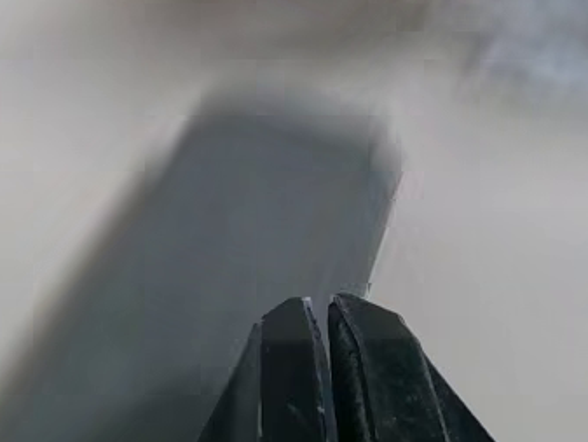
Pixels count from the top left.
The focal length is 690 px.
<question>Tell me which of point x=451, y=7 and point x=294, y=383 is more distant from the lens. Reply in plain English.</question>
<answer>Point x=451, y=7, I'd say.</answer>
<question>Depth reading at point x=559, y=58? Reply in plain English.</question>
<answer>It's about 0.268 meters away.</answer>
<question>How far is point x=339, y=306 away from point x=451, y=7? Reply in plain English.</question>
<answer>Estimated: 0.225 meters.</answer>
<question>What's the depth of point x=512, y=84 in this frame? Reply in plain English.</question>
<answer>0.256 meters.</answer>
